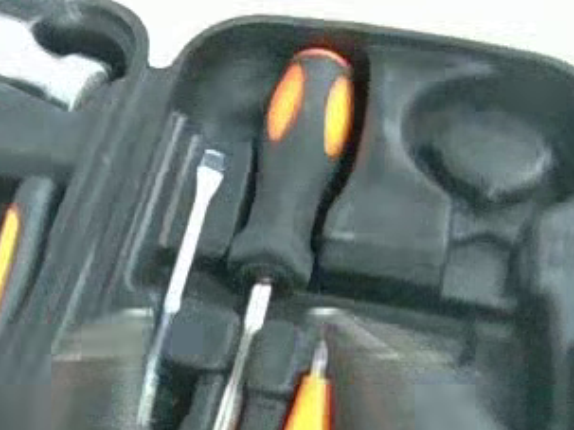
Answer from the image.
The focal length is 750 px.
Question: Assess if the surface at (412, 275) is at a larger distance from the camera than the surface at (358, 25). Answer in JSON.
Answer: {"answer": false}

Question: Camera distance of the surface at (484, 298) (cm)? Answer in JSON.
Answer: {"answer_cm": 21.3}

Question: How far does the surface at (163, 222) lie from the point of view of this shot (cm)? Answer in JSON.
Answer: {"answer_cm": 21.2}

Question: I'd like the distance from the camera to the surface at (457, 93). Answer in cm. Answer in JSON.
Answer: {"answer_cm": 25.4}

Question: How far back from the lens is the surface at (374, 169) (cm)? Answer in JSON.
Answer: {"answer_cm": 23.1}

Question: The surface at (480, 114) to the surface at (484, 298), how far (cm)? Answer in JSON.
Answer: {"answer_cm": 6.9}

